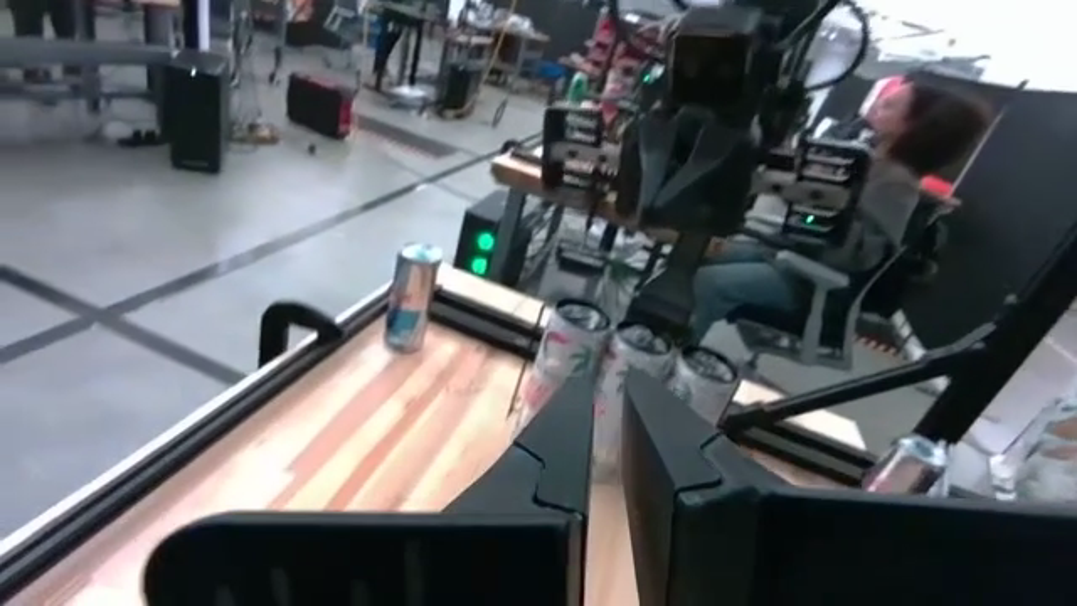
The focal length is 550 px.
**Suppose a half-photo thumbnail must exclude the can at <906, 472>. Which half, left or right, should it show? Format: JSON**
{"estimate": "left"}

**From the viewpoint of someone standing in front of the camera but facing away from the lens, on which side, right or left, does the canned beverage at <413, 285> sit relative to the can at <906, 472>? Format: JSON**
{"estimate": "left"}

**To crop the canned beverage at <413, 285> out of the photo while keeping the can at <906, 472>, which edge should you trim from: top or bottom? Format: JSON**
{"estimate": "top"}

